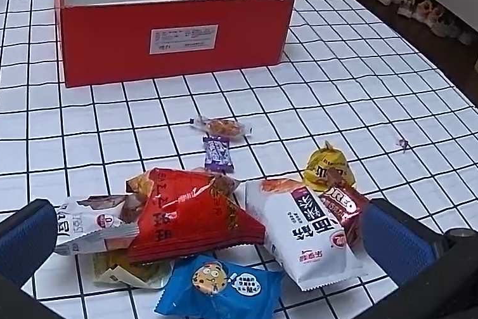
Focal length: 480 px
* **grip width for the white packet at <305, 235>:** 56 mm.
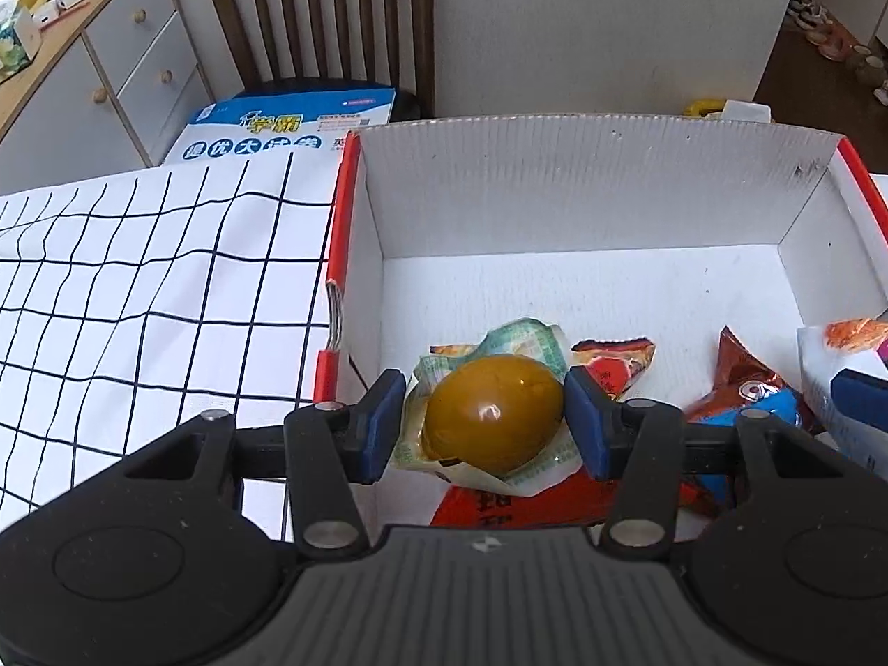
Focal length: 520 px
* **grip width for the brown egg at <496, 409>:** 36 mm.
